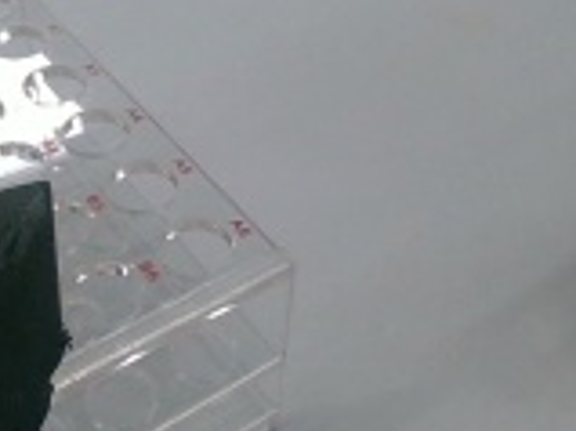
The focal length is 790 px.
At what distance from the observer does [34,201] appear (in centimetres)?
9.0

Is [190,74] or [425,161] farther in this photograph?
[190,74]

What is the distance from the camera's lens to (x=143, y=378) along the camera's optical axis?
175mm

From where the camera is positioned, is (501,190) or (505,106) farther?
(505,106)

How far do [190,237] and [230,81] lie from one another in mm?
168

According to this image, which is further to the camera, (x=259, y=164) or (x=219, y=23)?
(x=219, y=23)

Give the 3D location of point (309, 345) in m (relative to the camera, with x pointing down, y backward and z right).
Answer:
(0.041, -0.246, 0.006)

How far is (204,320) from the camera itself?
167 millimetres

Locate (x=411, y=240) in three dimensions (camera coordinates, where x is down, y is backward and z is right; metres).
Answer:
(0.009, -0.279, 0.043)

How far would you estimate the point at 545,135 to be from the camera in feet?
1.067

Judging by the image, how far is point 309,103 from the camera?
0.330 m

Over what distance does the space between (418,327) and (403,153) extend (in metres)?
0.084

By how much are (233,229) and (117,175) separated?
0.111 ft

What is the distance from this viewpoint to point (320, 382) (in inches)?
9.32

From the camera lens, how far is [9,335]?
0.079m

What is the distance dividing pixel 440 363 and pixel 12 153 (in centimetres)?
14.0

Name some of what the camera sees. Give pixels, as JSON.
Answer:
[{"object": "clear plastic rack", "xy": [153, 313]}]

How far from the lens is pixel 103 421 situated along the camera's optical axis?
0.173 meters
